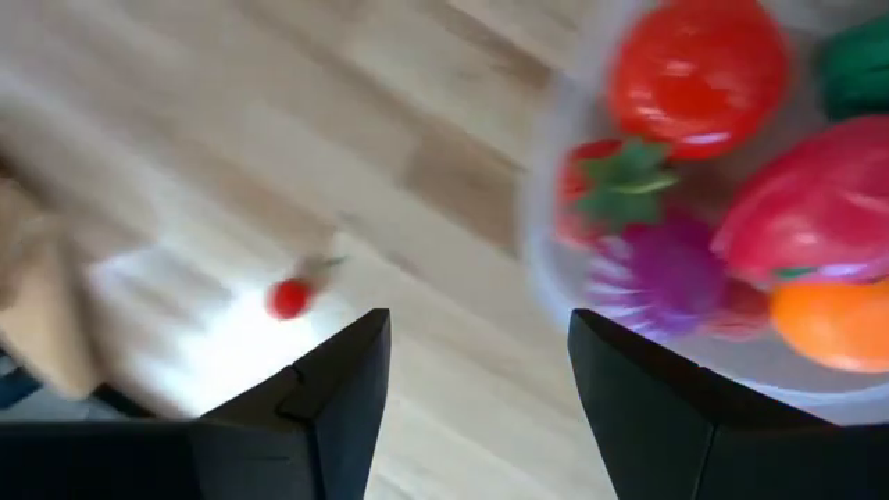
<question>In the camera image, which side of the small red cherry at [289, 297] is the hand on: right or left?</question>
<answer>Right.</answer>
<question>The small red cherry at [289, 297] doesn't move. Which way, right or left, does the red tomato at [695, 63] need to travel in the image to reach it?</question>
<answer>Left.</answer>
<question>With a reach of 5.5 cm from the fingertips, would the gripper be able to touch the strawberry at [610, 181] without moving the arm? Return a boolean.</question>
<answer>False</answer>
<question>Which vertical direction in image space decreases the gripper's distance from the red tomato at [695, 63]?</question>
<answer>Up.</answer>
<question>does moving the small red cherry at [289, 297] to the strawberry at [610, 181] mean bringing it closer to the camera or farther from the camera?</question>
<answer>Closer.</answer>
<question>Does moving the small red cherry at [289, 297] to where the red tomato at [695, 63] is mean moving it farther from the camera or closer to the camera?</question>
<answer>Closer.</answer>
<question>In screen terms, is the red tomato at [695, 63] up or down from the small red cherry at [289, 297]?</question>
<answer>Up.</answer>
